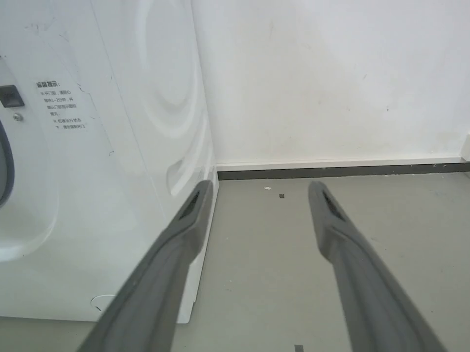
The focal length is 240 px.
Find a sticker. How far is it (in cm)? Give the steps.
Position in the image: (59, 103)
Opposite edges: (50, 80), (71, 130)
Size in pixels = sqrt((71 - 50)**2 + (130 - 80)**2) = 54 px
Real size ~ 4.7 cm
Depth = focal length * real size / size in pixels = 240 * 4.7 / 54 = 20.9 cm
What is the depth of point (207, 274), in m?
0.591
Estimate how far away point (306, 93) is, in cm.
71.7
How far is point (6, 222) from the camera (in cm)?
34.2
